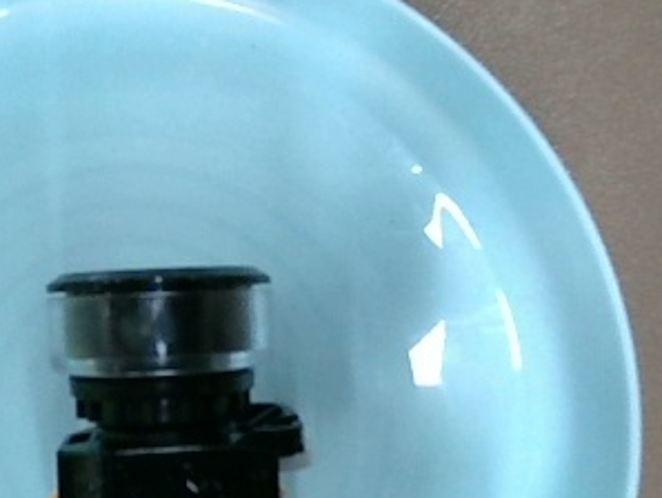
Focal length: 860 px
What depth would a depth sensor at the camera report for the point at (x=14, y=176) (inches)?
Approx. 6.3 in
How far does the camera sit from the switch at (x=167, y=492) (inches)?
Approx. 4.6 in
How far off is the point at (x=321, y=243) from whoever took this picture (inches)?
Approx. 6.4 in
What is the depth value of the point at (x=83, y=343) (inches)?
Approx. 4.7 in
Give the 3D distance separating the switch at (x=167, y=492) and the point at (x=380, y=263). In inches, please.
Approx. 2.5 in
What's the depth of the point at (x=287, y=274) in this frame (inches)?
Approx. 6.4 in
